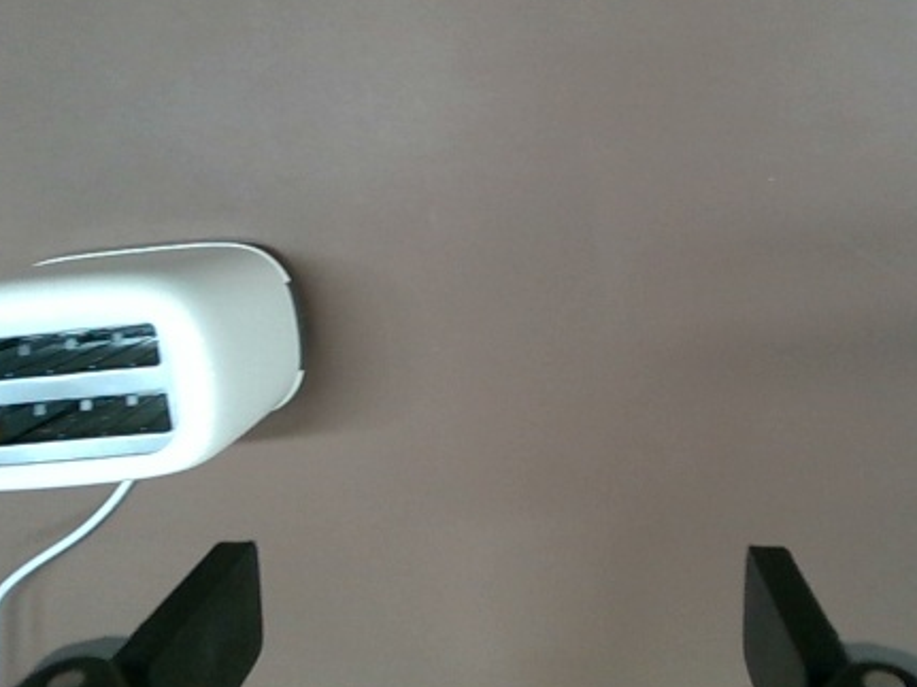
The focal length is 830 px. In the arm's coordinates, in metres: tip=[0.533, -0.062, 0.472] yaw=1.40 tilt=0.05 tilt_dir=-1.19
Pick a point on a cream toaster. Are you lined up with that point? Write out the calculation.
Cream toaster: at (79, 373)
Where the gripper would land: (566, 294)
Offset right in the image ~ -0.298 m
Offset up in the image ~ -0.028 m
Image right, in the arm's axes = (cos(yaw), sin(yaw)) = (cos(1.40), sin(1.40)) = (0.170, 0.985)
Image up, in the arm's axes = (-sin(yaw), cos(yaw)) = (-0.985, 0.170)
Move = offset right * image right + offset up * image up = -0.298 * (0.170, 0.985) + (-0.028) * (-0.985, 0.170) = (-0.023, -0.298) m
Target = tip + move = (0.533, -0.062) + (-0.023, -0.298) = (0.510, -0.360) m
Length of the move = sqrt((-0.023)**2 + (-0.298)**2) = 0.299 m
Lined up (within 0.02 m)? 0.299 >= 0.02, so no
